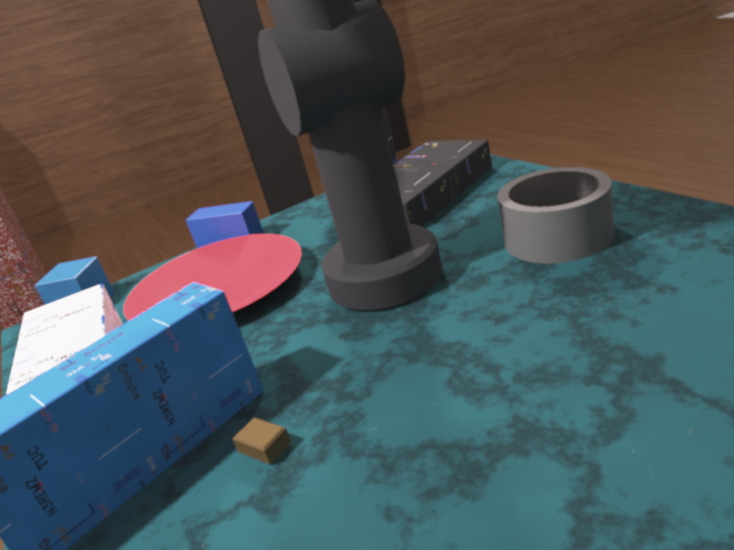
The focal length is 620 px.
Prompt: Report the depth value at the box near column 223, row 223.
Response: Roughly 0.698 m.

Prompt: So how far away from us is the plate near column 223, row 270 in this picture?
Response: Roughly 0.662 m.

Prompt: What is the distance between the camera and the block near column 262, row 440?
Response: Roughly 0.388 m.

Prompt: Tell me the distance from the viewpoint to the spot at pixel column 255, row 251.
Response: Roughly 0.671 m.

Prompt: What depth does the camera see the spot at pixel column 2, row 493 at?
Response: Roughly 0.335 m.

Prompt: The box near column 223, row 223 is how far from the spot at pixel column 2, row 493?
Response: Roughly 0.406 m.

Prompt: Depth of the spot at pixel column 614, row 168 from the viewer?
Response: Roughly 2.612 m.

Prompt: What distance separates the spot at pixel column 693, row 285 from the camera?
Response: Roughly 0.445 m.

